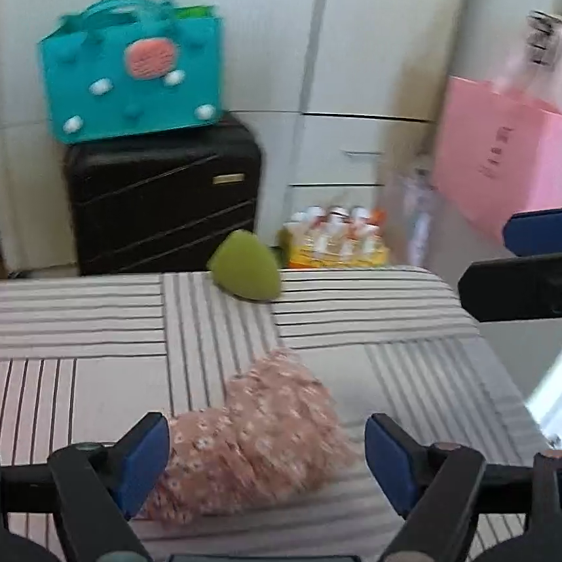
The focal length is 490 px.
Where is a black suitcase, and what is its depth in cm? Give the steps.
Location: (155, 202)
Edges: (73, 220), (259, 183)
Size in the image = √((259 − 73)² + (220 − 183)²) = 190 px
True size ≈ 33.7 cm
Distance = focal length × true size ÷ size in the image = 490 × 33.7 ÷ 190 = 86.9 cm
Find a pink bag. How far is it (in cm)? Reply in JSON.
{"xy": [501, 139], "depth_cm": 77.3}
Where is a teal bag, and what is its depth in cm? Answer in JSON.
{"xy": [130, 66], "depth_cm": 67.0}
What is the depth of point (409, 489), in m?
0.10
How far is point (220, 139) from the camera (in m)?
0.82
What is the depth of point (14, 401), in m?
0.24
